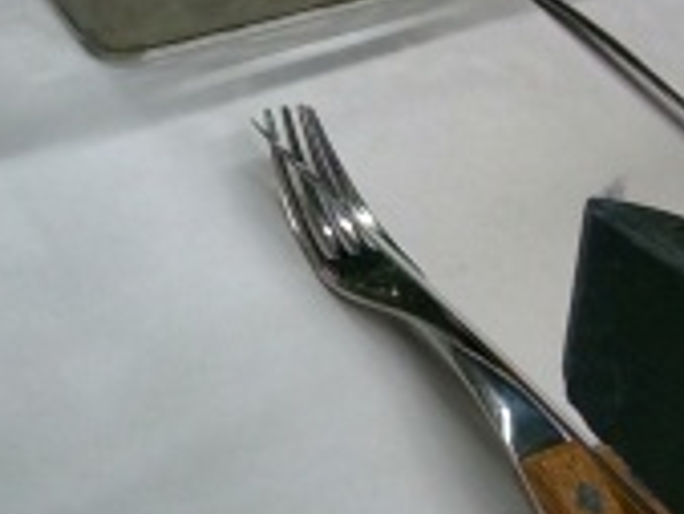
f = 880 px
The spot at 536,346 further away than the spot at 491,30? no
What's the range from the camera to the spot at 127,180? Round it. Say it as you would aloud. twenty-one centimetres
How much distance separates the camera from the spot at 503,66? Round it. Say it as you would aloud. thirty centimetres
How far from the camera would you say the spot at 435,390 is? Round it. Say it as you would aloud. twenty centimetres
